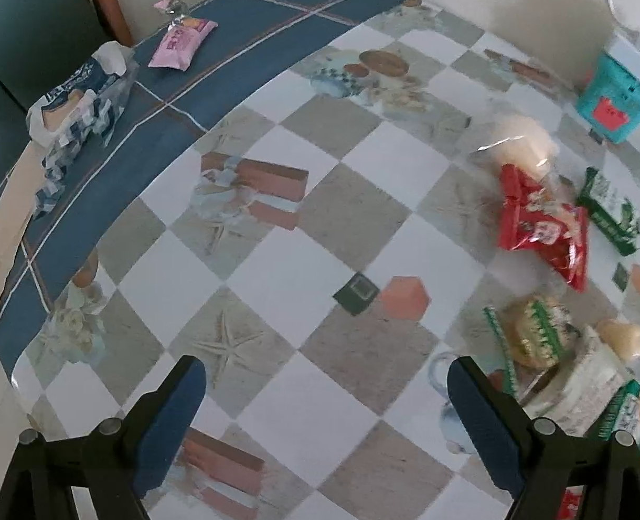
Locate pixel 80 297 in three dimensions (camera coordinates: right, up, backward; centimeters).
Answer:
(-19.6, -2.9, -20.9)

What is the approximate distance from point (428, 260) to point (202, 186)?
0.575 feet

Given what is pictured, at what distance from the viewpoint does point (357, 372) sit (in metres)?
0.185

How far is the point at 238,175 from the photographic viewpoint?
0.777ft

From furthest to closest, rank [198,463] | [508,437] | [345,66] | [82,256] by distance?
1. [345,66]
2. [82,256]
3. [198,463]
4. [508,437]

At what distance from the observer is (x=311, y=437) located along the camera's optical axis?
0.565 feet

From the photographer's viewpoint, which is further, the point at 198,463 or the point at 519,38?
the point at 519,38

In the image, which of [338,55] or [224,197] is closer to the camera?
[224,197]

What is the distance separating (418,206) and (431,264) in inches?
1.72

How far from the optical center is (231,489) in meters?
0.160

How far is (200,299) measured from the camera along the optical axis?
0.672 feet

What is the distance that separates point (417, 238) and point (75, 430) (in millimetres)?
300

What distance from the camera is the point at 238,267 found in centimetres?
21.1

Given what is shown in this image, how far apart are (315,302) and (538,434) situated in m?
0.154

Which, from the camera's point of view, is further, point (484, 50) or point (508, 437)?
point (484, 50)

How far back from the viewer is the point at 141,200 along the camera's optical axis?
0.771 ft

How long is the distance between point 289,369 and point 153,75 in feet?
1.162

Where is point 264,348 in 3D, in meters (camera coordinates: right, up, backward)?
(-0.034, -0.054, -0.192)

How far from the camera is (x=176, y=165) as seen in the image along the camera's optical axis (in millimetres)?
245

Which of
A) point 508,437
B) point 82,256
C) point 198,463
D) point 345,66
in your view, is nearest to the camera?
point 508,437

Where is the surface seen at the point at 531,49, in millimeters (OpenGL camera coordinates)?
(277, 283, -289)

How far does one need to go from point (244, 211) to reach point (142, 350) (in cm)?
12.3

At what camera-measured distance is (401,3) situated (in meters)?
0.325
